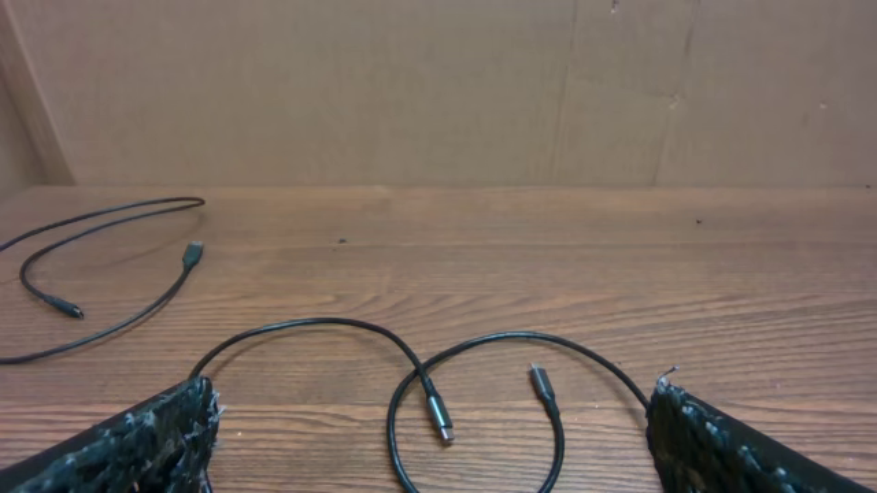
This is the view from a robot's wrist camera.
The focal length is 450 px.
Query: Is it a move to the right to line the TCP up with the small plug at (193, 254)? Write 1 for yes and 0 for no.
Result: 0
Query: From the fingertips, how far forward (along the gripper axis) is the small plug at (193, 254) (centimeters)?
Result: Something like 32.9 centimeters.
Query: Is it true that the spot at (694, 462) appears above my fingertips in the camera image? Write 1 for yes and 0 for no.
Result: 0.
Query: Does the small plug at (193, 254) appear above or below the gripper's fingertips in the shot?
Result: In the shot, the small plug at (193, 254) is above the gripper's fingertips.
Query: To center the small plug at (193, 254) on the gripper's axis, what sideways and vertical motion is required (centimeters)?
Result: Move 25.0 centimeters left and 13.2 centimeters down.
